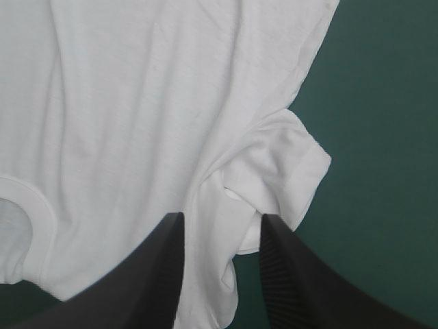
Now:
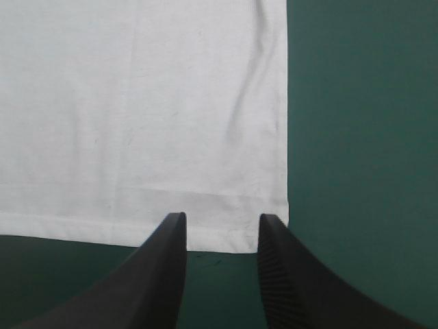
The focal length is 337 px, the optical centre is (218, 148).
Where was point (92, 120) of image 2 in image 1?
[145, 77]
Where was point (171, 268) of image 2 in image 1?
on the gripper
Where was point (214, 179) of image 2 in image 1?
[266, 149]
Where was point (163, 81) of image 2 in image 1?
[222, 42]
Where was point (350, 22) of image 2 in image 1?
out of view
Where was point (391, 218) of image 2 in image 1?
out of view
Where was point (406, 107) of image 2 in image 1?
out of view
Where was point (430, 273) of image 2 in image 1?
out of view
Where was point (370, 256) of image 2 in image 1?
[424, 246]
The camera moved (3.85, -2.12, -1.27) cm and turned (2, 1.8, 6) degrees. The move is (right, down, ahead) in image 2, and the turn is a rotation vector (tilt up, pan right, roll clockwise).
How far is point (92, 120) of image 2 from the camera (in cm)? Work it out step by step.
In image 1: (145, 77)
Lens distortion: small
Without the rotation = (145, 77) rotated by (-2, -1.8, -6) degrees = (128, 97)
Disparity in x = 128 - 92 = 36 px
Pixels from centre = 128 - 218 = -90 px
Depth = (focal length * move right - pixels from centre * move ahead) / disparity = (337 * 3.85 - (-90) * (-1.27)) / 36 = (1297.45 - 114.3) / 36 = 1183.15 / 36 = 32.9 cm
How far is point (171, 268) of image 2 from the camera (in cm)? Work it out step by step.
In image 1: it moves with the camera, so can't triangulate
Depth ≈ 9.3 cm
